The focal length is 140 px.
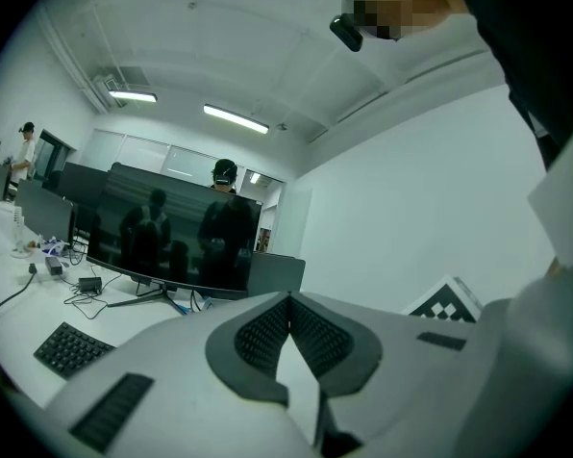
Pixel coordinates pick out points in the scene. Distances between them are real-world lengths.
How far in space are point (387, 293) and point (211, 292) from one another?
137.1cm

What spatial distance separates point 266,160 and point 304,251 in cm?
206.3

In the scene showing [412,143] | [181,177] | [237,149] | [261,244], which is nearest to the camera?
[412,143]

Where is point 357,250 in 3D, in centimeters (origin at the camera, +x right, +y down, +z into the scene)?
(77.0, 24.3, 148.4)

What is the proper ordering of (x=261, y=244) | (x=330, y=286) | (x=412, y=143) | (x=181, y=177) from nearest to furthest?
(x=412, y=143) → (x=330, y=286) → (x=181, y=177) → (x=261, y=244)

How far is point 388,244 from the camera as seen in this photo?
1174 millimetres

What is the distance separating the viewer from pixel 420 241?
3.012 feet

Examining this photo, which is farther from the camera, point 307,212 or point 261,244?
point 261,244

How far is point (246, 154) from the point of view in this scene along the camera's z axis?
2742mm

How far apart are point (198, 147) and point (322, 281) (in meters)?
3.213

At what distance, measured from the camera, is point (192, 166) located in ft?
7.794

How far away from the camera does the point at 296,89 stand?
1824 millimetres

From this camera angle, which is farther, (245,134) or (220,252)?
(245,134)

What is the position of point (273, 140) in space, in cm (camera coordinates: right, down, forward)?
(-30.0, -196.6, 291.8)

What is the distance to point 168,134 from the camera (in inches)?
81.90

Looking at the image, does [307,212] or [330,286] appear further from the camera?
[307,212]

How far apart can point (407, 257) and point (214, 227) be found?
4.562 feet

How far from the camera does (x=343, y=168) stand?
1849 mm

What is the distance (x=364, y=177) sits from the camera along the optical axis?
1511mm

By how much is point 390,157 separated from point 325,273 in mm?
1585

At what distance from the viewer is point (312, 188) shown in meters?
2.460

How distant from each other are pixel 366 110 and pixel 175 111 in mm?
3652

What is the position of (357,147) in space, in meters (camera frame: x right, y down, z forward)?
(0.943, -1.082, 1.653)
